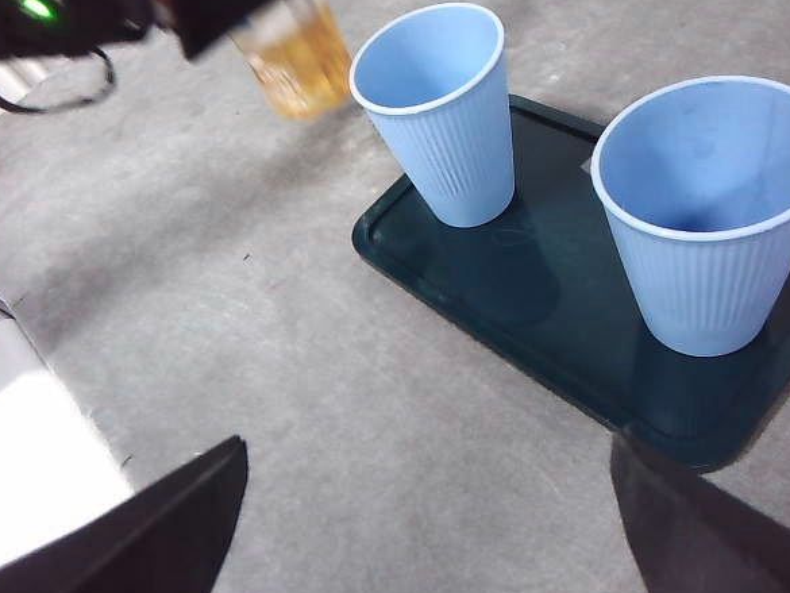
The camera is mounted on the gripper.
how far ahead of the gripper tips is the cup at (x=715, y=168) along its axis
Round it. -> 17 centimetres
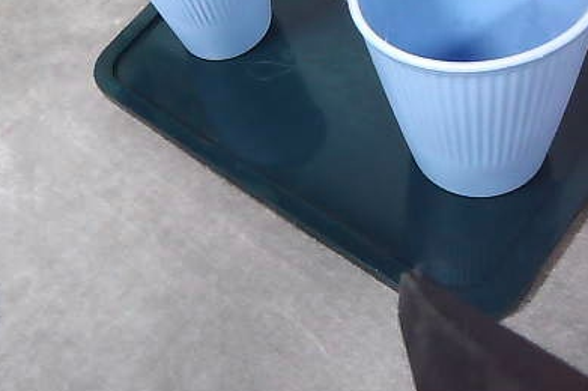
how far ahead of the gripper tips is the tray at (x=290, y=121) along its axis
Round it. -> 23 centimetres
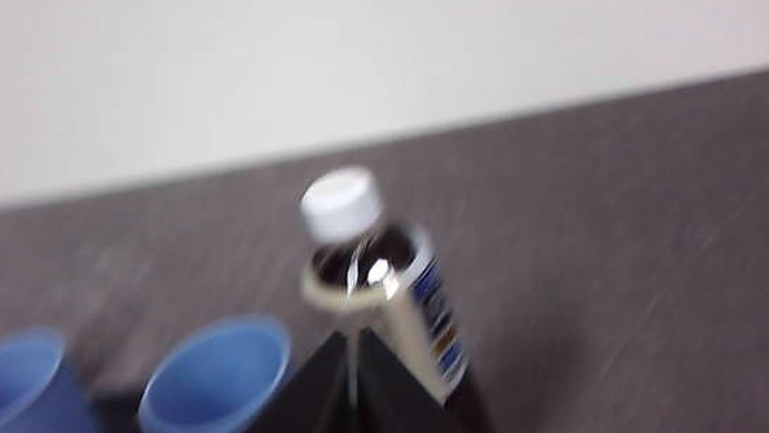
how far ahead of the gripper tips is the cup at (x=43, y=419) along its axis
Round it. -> 20 centimetres
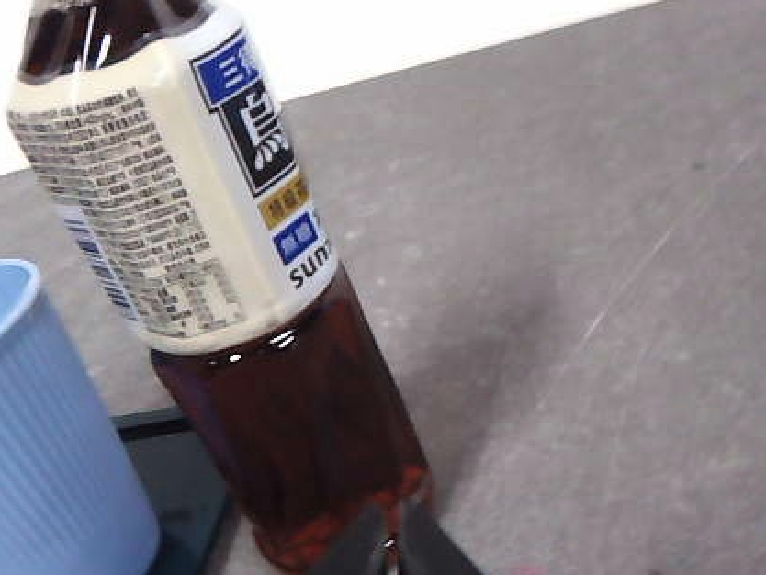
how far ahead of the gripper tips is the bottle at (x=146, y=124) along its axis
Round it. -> 8 centimetres
